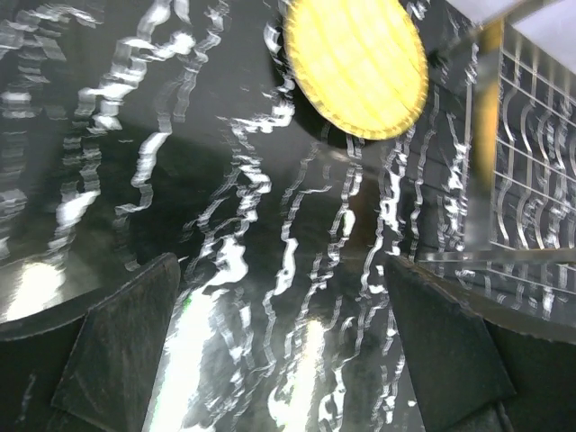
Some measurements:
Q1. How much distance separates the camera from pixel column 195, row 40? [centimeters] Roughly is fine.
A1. 31 cm

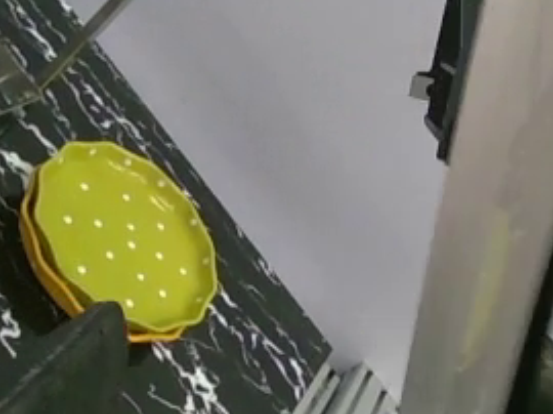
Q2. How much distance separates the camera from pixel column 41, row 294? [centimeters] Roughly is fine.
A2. 66 cm

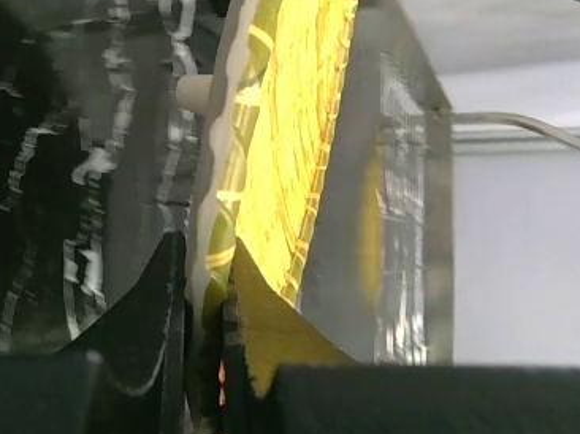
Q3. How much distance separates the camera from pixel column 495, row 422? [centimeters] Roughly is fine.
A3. 3 cm

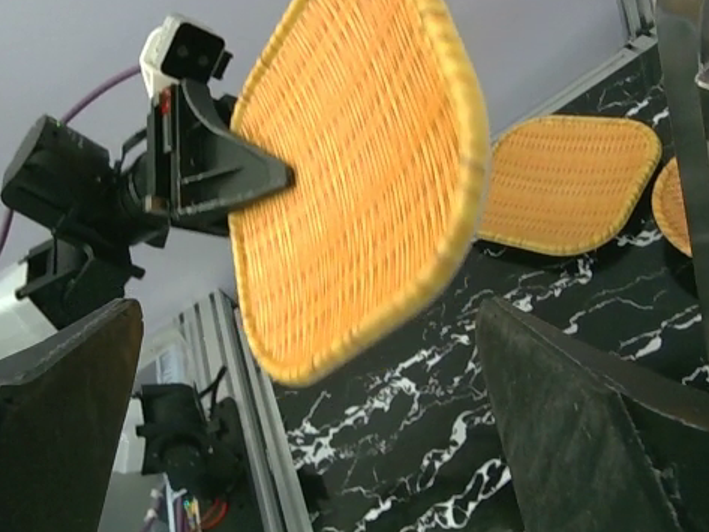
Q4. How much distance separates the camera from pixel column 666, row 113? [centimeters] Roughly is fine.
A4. 70 cm

